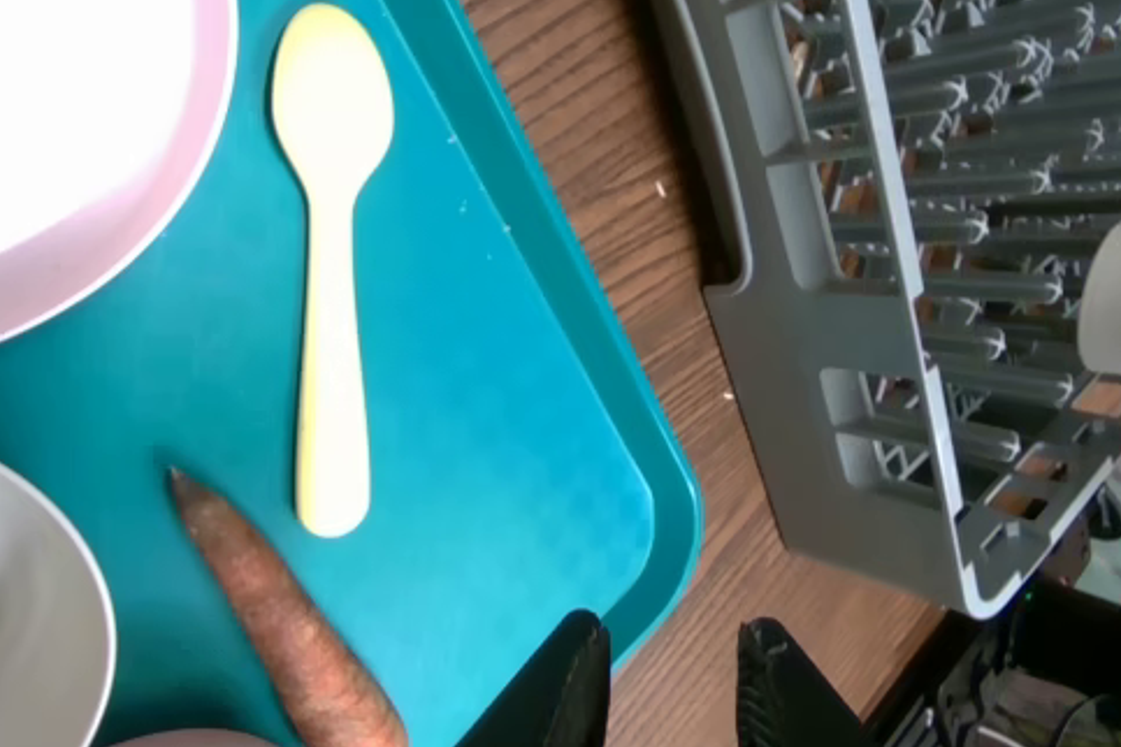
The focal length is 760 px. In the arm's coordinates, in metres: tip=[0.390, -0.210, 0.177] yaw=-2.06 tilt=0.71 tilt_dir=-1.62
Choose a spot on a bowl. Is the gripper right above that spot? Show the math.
Bowl: at (19, 602)
Going straight down, the gripper lands at: (321, 412)
Offset right in the image ~ -0.075 m
Offset up in the image ~ -0.040 m
Image right, in the arm's axes = (cos(yaw), sin(yaw)) = (cos(-2.06), sin(-2.06)) = (-0.470, -0.883)
Image up, in the arm's axes = (-sin(yaw), cos(yaw)) = (0.883, -0.470)
Move = offset right * image right + offset up * image up = -0.075 * (-0.470, -0.883) + (-0.040) * (0.883, -0.470) = (0.000, 0.085) m
Target = tip + move = (0.390, -0.210) + (0.000, 0.085) = (0.390, -0.125) m
Distance to move = sqrt(0.000**2 + 0.085**2) = 0.085 m
Lined up (within 0.02 m)? 0.085 >= 0.02, so no
